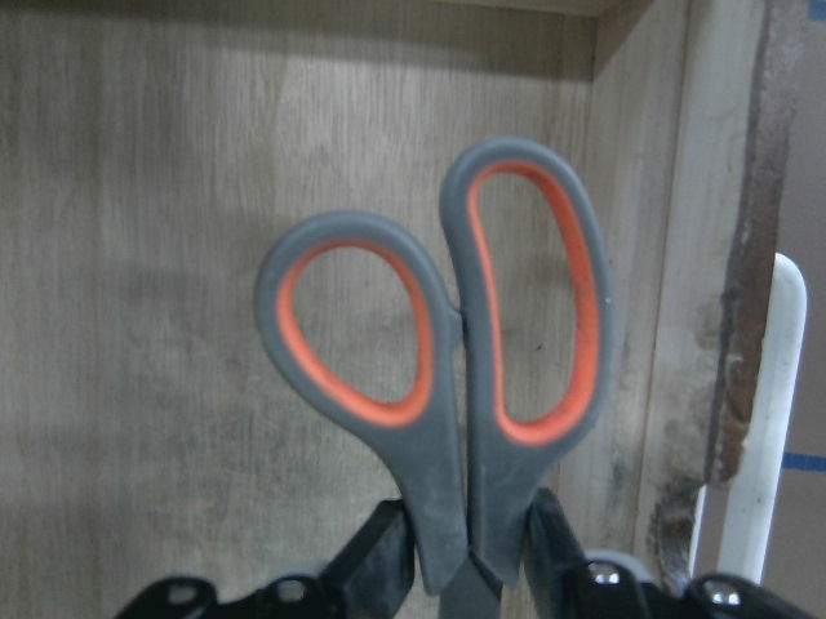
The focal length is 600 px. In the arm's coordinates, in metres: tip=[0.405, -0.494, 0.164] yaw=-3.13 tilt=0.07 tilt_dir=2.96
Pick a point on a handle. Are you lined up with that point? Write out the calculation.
Handle: pixel (514, 451)
Spot straight below the gripper: (460, 527)
Error right in the image ≈ 0.009 m
Error up in the image ≈ 0.029 m
Image right, in the arm's axes = (cos(yaw), sin(yaw)) = (cos(-3.13), sin(-3.13)) = (-1.000, -0.012)
Image up, in the arm's axes = (-sin(yaw), cos(yaw)) = (0.012, -1.000)
Move = error right × image right + error up × image up = 0.009 × (-1.000, -0.012) + 0.029 × (0.012, -1.000) = (-0.009, -0.029) m
Target = tip + move = (0.405, -0.494) + (-0.009, -0.029) = (0.396, -0.523) m
Length of the move = √((-0.009)² + (-0.029)²) = 0.030 m
Lined up (within 0.02 m)? 0.030 ≥ 0.02, so no
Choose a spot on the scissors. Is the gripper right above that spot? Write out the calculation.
Scissors: pixel (469, 540)
Spot straight below the gripper: (460, 527)
Error right in the image ≈ -0.001 m
Error up in the image ≈ 0.007 m (measured in the arm's xy plane; from this camera angle, the point appears below the landing spot)
Image right, in the arm's axes = (cos(yaw), sin(yaw)) = (cos(-3.13), sin(-3.13)) = (-1.000, -0.012)
Image up, in the arm's axes = (-sin(yaw), cos(yaw)) = (0.012, -1.000)
Move = error right × image right + error up × image up = -0.001 × (-1.000, -0.012) + 0.007 × (0.012, -1.000) = (0.001, -0.007) m
Target = tip + move = (0.405, -0.494) + (0.001, -0.007) = (0.406, -0.501) m
Length of the move = √(0.001² + (-0.007)²) = 0.007 m
Lined up (within 0.02 m)? 0.007 < 0.02, so yes
